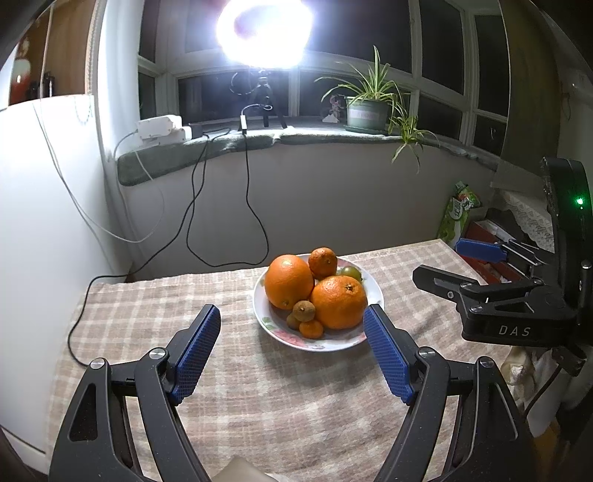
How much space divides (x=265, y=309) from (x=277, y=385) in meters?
0.102

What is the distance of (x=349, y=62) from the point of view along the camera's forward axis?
39.04 inches

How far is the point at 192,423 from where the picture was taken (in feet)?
0.571

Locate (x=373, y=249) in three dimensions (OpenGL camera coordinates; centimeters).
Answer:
(30.3, -1.0, -81.6)

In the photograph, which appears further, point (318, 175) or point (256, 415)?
point (318, 175)

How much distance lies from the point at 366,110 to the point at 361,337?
2.064 feet

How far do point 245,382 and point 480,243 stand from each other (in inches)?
11.64

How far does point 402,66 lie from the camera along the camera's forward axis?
42.27 inches

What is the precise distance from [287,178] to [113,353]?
55.4 cm

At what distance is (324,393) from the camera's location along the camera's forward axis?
215 millimetres

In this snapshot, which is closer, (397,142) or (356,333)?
(356,333)

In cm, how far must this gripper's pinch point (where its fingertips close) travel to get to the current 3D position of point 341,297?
14.3

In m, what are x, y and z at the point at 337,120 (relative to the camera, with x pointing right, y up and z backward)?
(0.239, 0.668, -1.062)

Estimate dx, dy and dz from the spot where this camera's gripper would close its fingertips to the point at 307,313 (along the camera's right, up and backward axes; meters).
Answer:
(0.017, -0.042, -0.125)

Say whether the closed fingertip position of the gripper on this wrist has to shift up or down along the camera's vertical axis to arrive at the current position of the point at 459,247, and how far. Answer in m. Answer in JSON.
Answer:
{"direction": "up", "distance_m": 0.033}

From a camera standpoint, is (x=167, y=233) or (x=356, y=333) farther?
(x=167, y=233)

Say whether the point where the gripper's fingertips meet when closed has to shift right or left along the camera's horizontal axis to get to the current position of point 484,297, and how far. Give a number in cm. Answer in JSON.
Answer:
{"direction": "right", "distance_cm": 11.6}

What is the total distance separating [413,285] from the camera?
35.9 centimetres

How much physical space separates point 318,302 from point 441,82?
6.466 feet

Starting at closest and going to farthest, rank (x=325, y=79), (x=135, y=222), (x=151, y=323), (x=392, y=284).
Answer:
(x=151, y=323) → (x=392, y=284) → (x=135, y=222) → (x=325, y=79)

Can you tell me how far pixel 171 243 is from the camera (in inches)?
23.68

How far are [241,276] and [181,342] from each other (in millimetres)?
305

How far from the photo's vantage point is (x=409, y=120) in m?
0.470

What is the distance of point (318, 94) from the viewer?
1.110 m

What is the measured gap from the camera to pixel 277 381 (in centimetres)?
23.0

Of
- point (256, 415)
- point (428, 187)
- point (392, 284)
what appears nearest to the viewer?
point (256, 415)

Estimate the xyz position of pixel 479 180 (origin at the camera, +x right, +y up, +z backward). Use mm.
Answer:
(875, 312, -770)
